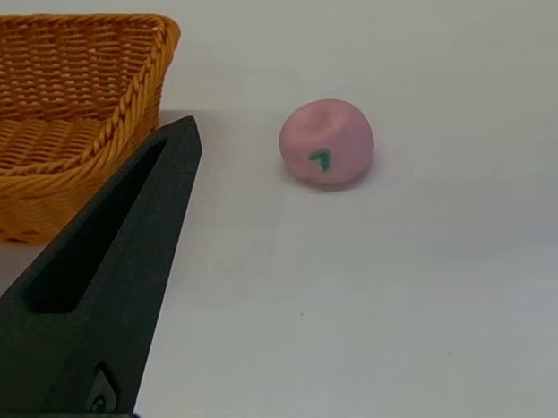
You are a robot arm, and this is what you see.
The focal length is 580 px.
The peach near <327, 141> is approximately 59 mm in width.
